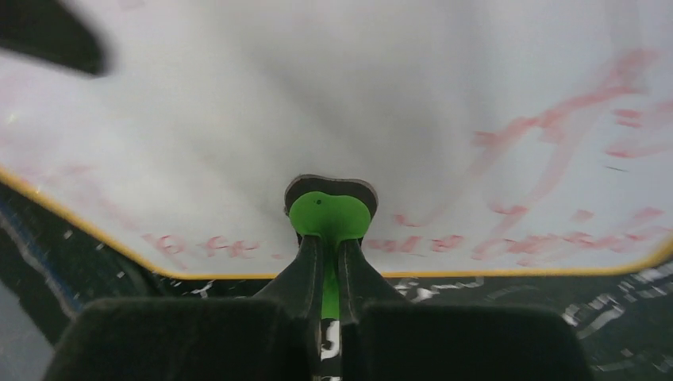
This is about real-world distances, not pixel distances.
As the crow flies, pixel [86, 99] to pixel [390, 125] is 0.102 m.
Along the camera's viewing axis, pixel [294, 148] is 0.127 m out.
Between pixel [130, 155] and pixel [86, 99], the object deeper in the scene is pixel [130, 155].
